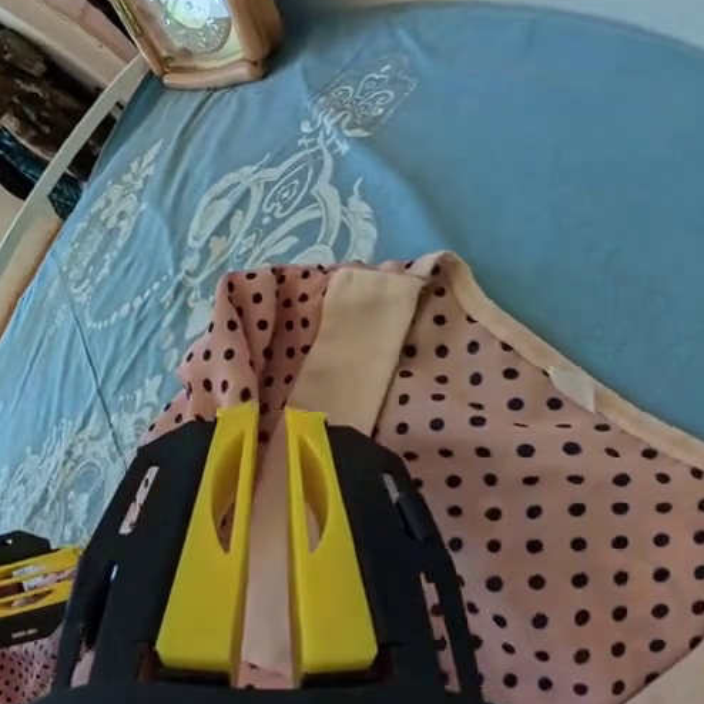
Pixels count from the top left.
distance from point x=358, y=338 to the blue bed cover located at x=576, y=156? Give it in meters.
0.181
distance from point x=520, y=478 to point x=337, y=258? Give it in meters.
0.181
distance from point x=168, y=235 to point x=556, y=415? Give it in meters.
0.417
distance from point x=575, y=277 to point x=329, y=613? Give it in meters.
0.201
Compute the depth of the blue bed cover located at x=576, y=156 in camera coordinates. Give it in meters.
0.222
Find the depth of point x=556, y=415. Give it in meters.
0.175
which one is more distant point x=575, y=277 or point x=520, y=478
point x=575, y=277
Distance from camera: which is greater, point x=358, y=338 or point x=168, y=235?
point x=168, y=235
